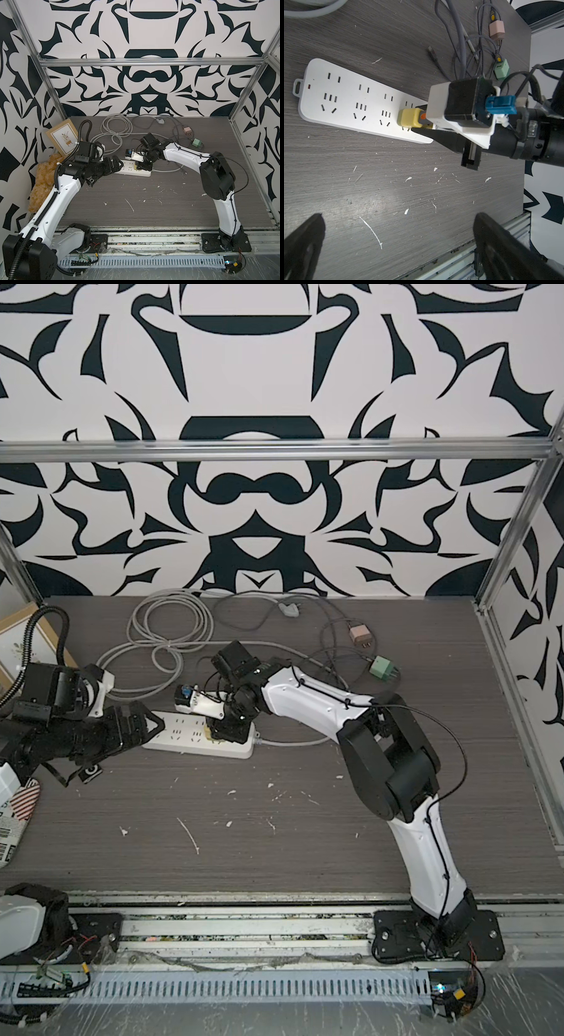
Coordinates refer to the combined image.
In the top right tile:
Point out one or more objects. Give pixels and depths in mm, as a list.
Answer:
- counter (289,169): 173 mm

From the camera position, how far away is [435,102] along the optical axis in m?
0.140

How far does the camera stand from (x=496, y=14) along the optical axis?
512 millimetres

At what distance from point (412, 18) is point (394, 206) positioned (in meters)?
0.338

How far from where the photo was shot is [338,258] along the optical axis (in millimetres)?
223

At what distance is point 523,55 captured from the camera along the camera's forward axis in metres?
0.673

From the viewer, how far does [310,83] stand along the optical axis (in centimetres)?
16.5

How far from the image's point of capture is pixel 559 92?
0.160 meters

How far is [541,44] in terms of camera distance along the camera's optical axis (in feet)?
2.463

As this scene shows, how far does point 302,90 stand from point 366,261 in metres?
0.268

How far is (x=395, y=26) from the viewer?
0.271 m

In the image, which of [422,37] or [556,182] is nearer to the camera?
[422,37]

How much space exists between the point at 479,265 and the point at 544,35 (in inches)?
33.78

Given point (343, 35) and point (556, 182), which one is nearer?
point (343, 35)

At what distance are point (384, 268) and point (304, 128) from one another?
0.874 feet

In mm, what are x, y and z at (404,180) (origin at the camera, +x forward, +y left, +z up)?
(302, 40, -73)

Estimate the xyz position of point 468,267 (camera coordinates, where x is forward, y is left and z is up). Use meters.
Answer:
(0.464, -0.114, -0.324)

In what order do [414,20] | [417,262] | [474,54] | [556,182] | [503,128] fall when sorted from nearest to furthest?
[503,128] → [414,20] → [417,262] → [474,54] → [556,182]
